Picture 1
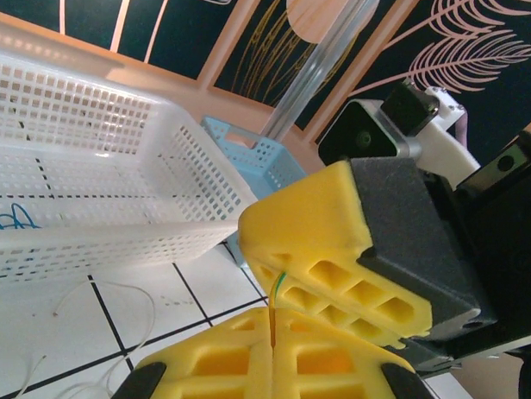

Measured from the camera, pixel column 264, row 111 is 826 mm away.
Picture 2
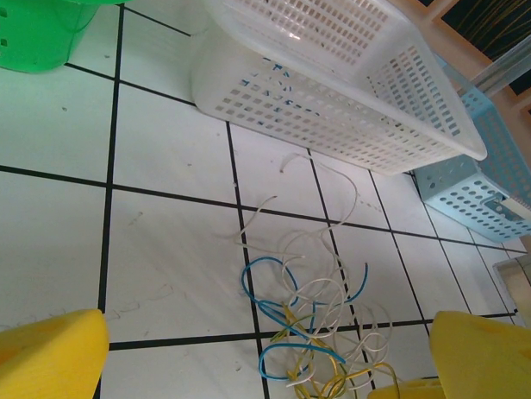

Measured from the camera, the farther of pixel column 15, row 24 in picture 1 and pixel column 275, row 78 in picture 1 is pixel column 275, row 78 in picture 1.
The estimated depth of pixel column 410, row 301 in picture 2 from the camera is 343 mm.
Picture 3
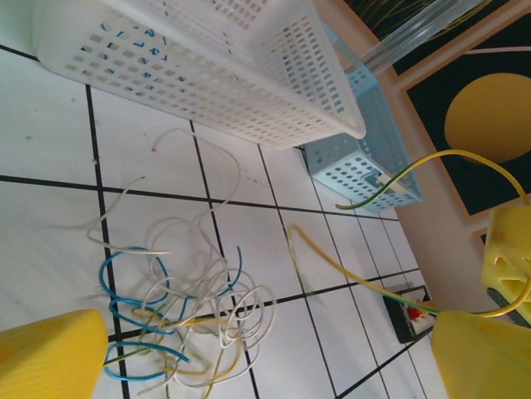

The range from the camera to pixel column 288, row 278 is 347 mm.
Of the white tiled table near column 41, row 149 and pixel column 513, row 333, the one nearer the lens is pixel column 513, row 333.
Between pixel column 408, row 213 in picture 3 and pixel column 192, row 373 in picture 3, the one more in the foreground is pixel column 192, row 373 in picture 3.
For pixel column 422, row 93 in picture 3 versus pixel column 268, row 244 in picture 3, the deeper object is pixel column 422, row 93 in picture 3.
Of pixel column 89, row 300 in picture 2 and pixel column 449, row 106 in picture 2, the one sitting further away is pixel column 449, row 106 in picture 2.
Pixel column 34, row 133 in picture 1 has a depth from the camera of 405 mm.
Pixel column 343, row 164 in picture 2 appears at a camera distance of 399 mm.
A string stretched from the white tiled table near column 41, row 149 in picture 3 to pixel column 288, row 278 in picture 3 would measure 240 mm.
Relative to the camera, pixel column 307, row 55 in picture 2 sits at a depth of 479 mm.
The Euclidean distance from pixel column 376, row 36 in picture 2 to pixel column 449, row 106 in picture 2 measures 159 mm.
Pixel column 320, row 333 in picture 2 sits 260 mm from the camera.
